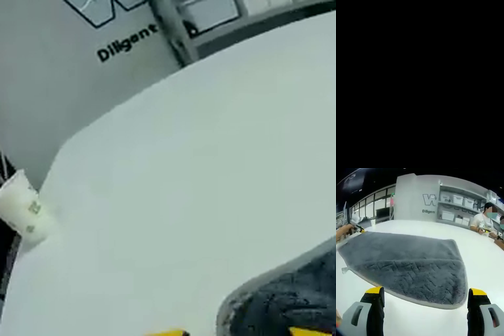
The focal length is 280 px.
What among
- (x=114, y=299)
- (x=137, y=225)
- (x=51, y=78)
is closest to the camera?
(x=114, y=299)

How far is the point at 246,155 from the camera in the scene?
255 mm

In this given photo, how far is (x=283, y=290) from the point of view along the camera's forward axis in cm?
12.2

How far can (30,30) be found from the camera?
1.930 meters

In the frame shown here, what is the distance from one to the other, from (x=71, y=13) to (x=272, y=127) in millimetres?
2335

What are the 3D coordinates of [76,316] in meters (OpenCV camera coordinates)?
(-0.083, 0.119, 0.202)

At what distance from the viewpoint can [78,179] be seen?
0.459 meters

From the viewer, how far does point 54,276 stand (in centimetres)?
26.8

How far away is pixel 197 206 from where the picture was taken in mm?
232

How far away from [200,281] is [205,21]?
6.836 ft

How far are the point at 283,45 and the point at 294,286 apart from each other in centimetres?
57.0

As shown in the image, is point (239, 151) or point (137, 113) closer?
point (239, 151)

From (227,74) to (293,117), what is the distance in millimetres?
276

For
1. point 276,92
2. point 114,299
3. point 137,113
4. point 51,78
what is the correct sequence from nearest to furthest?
point 114,299
point 276,92
point 137,113
point 51,78

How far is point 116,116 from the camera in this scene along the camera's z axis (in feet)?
2.255

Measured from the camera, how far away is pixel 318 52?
1.333 feet

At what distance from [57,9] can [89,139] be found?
198.1 centimetres

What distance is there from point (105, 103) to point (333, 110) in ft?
7.501

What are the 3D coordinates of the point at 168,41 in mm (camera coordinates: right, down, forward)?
(-44, -1104, 2262)

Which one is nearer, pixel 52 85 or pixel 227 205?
pixel 227 205

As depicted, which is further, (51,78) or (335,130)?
(51,78)

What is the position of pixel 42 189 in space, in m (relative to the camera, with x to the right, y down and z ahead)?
(-0.270, 0.036, 0.550)

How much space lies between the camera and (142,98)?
2.274 ft
